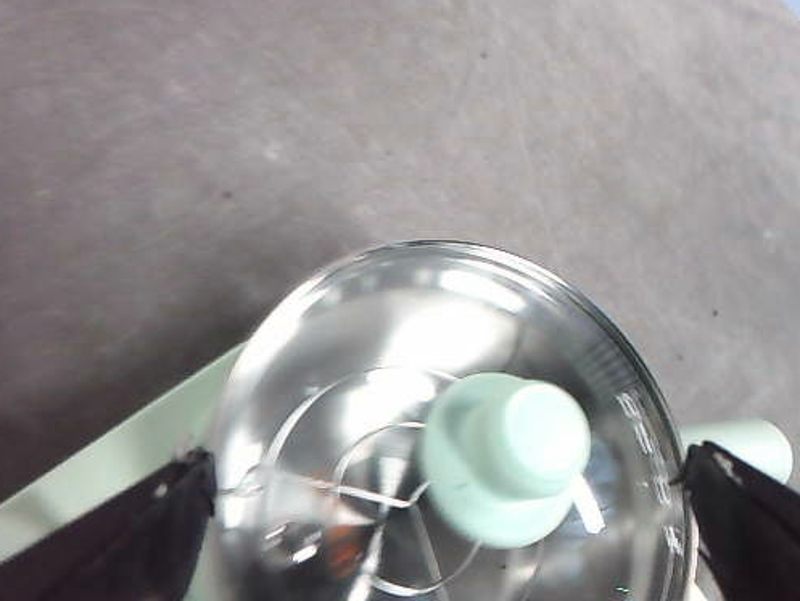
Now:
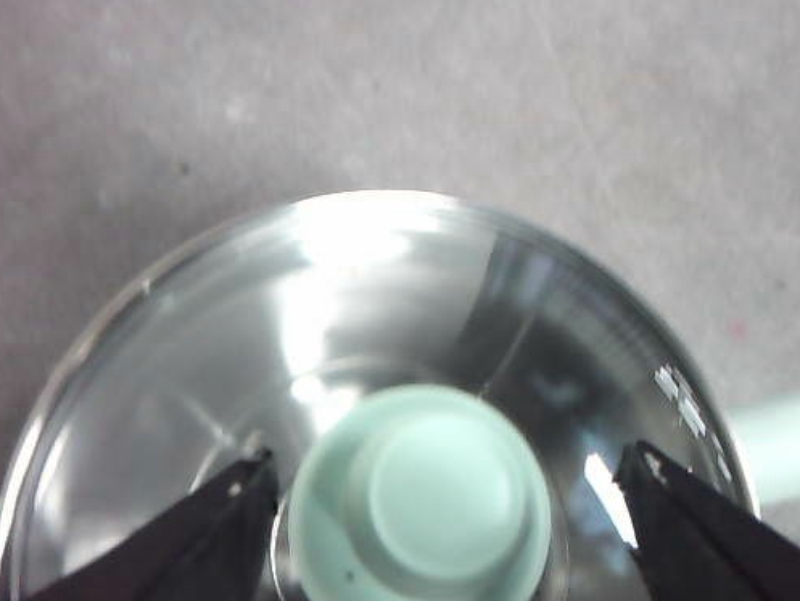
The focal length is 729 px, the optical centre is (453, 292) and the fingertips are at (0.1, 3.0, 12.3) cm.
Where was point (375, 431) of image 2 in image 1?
[493, 391]
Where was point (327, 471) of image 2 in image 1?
[451, 417]
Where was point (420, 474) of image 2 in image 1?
[532, 416]
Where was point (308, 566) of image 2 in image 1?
[434, 478]
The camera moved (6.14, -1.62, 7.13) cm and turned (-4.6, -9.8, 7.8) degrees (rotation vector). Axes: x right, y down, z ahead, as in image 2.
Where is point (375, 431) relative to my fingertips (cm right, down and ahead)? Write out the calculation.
Match in image 1: (493, 391)
Lens distortion: small
With the camera's turn undone = (493, 391) rotated by (4.6, 9.8, -7.8) degrees = (629, 319)
Shift in x = 629 − 375 = 254 px
Pixels from centre = 629 − 453 = 176 px
Depth = (focal length × move right − pixels from centre × move ahead) / shift = (729 × 6.14 − 176 × 7.13) / 254 = (4476.06 − 1254.88) / 254 = 3221.18 / 254 = 12.7 cm
Right of the camera = (x − centre x) × depth / focal length = (375 − 453) × 12.7 / 729 = -1.4 cm
Down from the camera = (y − centre y) × depth / focal length = (431 − 292) × 12.7 / 729 = 2.4 cm
From the fingertips = (right, down, depth) − fingertips = (-1.4, 2.4, 12.7) − (0.1, 3.0, 12.3) = (-1.5, -0.6, 0.4) cm
Would closing now pinch that exact spot? maybe
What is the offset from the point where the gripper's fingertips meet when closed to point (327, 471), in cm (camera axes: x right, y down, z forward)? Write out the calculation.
Match in image 1: (451, 417)
Lens distortion: small
With the camera's turn undone = (451, 417) rotated by (4.6, 9.8, -7.8) degrees = (589, 350)
Shift in x = 589 − 327 = 262 px
Pixels from centre = 589 − 453 = 136 px
Depth = (focal length × move right − pixels from centre × move ahead) / shift = (729 × 6.14 − 136 × 7.13) / 262 = (4476.06 − 969.68) / 262 = 3506.38 / 262 = 13.4 cm
Right of the camera = (x − centre x) × depth / focal length = (327 − 453) × 13.4 / 729 = -2.3 cm
Down from the camera = (y − centre y) × depth / focal length = (471 − 292) × 13.4 / 729 = 3.3 cm
From the fingertips = (right, down, depth) − fingertips = (-2.3, 3.3, 13.4) − (0.1, 3.0, 12.3) = (-2.4, 0.3, 1.1) cm
Would closing now pinch that exact spot? maybe
